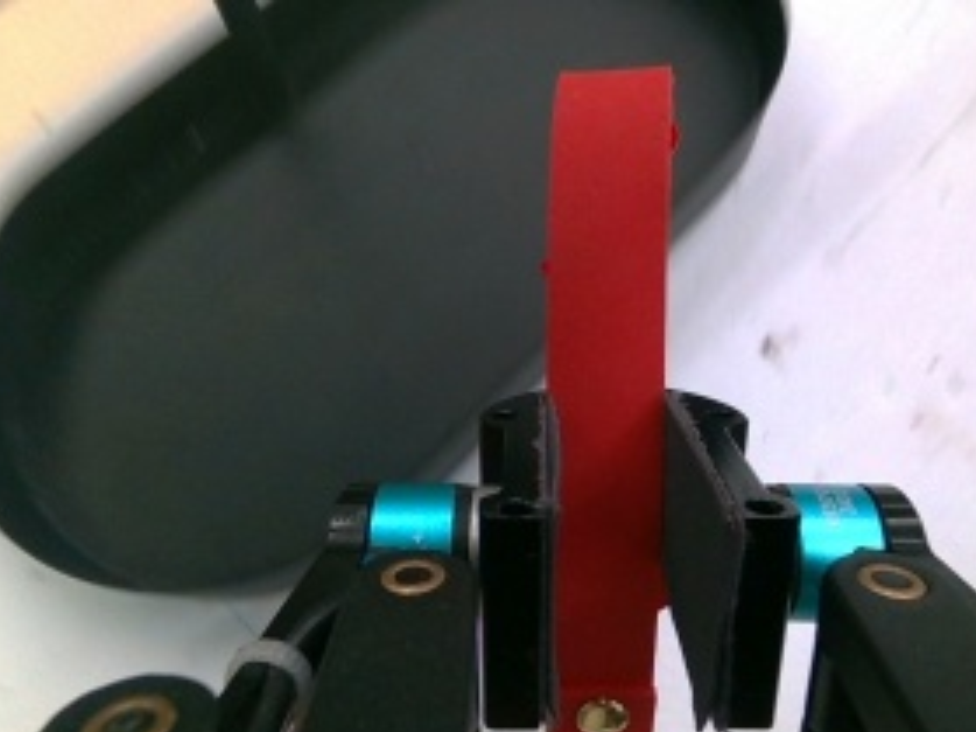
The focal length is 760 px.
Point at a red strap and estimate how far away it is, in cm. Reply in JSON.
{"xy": [610, 113], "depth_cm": 8.9}
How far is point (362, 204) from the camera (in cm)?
25.8
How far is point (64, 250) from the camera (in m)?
0.242
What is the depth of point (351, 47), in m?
0.276
